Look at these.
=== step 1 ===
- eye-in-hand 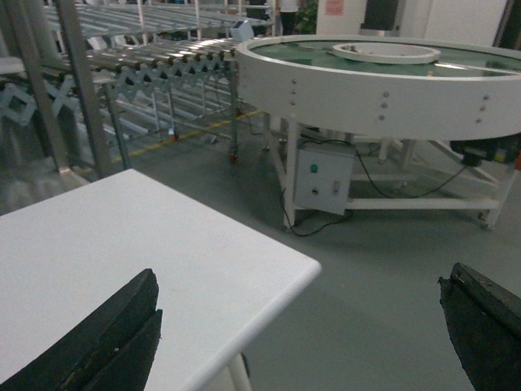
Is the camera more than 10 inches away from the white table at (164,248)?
yes

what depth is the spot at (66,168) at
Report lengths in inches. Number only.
50

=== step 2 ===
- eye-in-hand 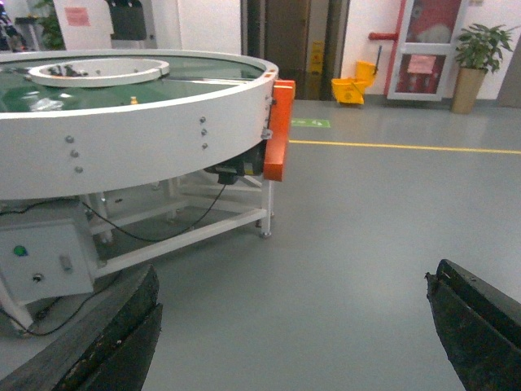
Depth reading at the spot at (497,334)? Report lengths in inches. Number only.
3

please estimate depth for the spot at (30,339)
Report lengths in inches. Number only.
48

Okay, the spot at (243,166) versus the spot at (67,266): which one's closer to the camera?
spot at (67,266)

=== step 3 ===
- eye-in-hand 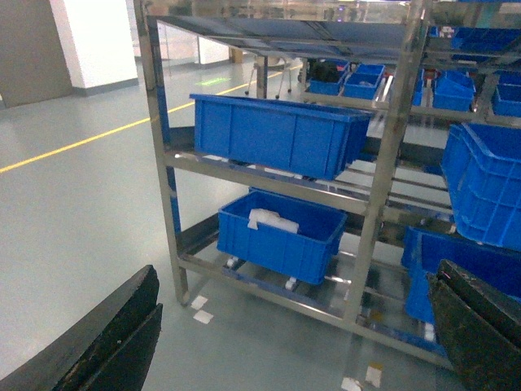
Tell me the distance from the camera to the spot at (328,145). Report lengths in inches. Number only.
32

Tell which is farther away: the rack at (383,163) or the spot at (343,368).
spot at (343,368)

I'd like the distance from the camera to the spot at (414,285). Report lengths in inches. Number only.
39

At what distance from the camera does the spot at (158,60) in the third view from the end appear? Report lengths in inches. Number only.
77

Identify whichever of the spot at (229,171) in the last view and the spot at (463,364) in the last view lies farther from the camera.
spot at (229,171) in the last view

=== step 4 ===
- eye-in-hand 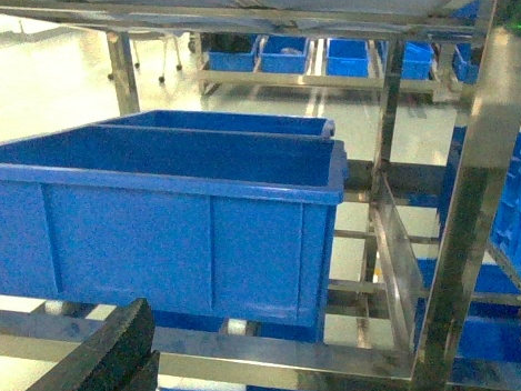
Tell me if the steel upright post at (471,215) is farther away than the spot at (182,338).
no

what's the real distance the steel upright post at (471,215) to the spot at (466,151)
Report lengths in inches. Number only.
2

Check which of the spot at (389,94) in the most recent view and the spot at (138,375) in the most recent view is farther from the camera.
spot at (389,94) in the most recent view

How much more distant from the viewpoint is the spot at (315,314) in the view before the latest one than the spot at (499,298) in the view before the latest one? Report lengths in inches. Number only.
37

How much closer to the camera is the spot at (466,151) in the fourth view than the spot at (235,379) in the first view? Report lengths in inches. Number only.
12

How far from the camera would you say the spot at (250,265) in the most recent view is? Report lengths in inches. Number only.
20

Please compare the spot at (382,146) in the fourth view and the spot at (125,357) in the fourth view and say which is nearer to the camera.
spot at (125,357) in the fourth view

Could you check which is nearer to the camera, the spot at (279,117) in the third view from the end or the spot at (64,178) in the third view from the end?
spot at (64,178) in the third view from the end

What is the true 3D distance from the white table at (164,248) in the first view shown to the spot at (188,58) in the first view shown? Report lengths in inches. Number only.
72

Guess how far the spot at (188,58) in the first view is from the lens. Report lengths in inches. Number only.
82

